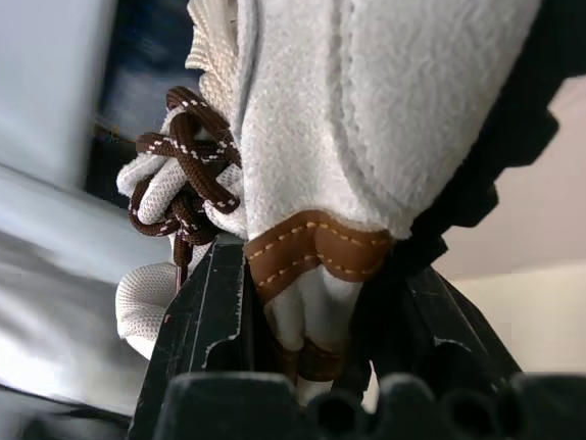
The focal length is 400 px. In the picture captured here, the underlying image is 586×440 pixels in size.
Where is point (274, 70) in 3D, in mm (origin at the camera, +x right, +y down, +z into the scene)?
(-3, -22, 60)

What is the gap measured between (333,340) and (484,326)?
0.025 meters

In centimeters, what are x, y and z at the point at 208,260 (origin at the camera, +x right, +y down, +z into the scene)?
(-1.6, 0.8, 7.5)

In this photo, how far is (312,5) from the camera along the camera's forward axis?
5.9cm

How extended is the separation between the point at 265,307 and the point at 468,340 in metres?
0.032

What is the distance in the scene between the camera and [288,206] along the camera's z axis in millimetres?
62

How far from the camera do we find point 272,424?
0.053 meters

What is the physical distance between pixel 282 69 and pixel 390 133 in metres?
0.019

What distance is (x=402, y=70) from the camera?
0.059m

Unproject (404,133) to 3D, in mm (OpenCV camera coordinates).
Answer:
(17, -13, 62)

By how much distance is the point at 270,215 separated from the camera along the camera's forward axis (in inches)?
2.44

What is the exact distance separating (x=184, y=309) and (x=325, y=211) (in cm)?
2.9

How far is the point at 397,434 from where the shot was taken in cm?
5.2

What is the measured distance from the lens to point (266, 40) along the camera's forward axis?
0.198ft

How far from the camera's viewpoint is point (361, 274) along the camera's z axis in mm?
61

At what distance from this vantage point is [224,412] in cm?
5.4

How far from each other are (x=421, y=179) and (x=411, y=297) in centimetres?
2.1
